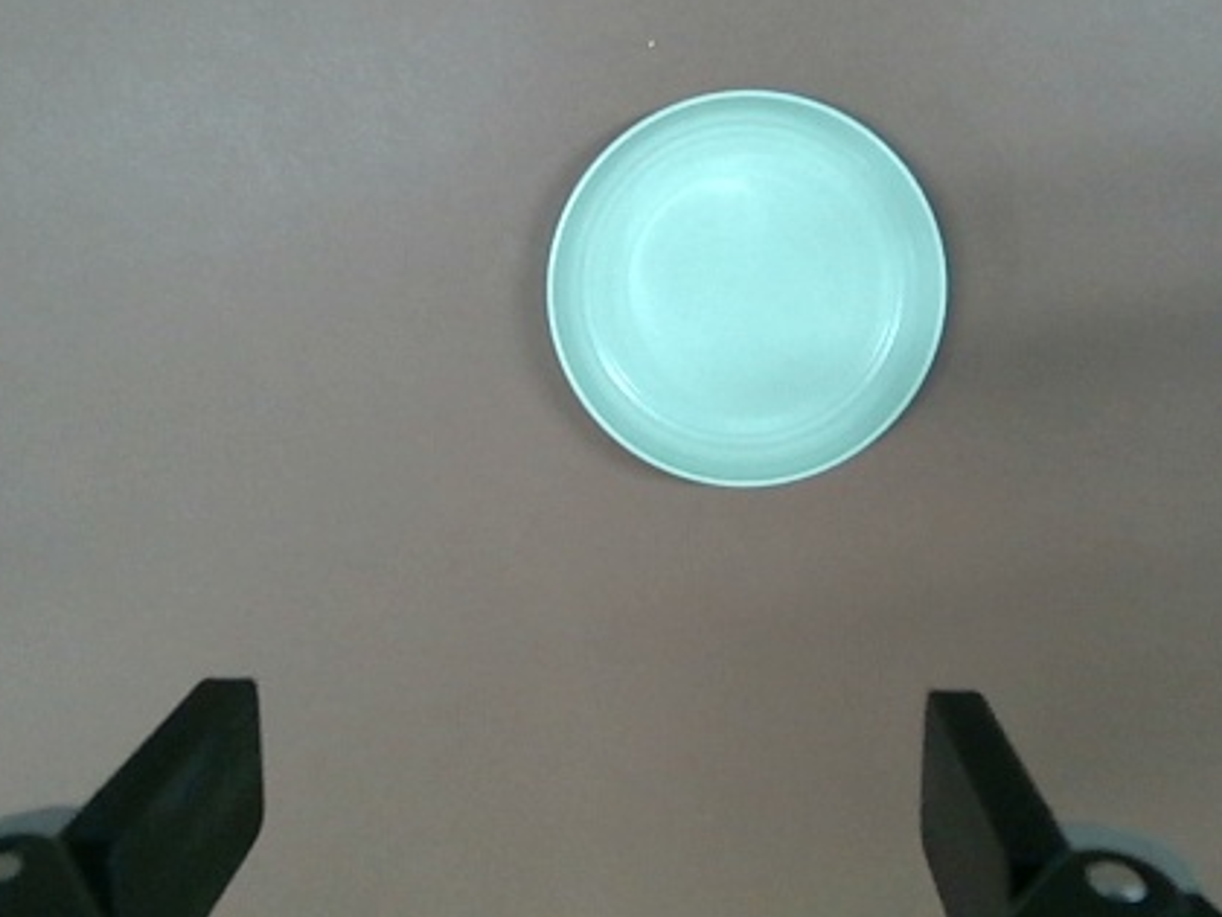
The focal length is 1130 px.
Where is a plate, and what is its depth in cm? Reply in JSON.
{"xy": [749, 254], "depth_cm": 53.2}
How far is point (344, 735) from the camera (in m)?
0.58
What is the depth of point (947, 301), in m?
0.53
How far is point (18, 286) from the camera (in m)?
0.55
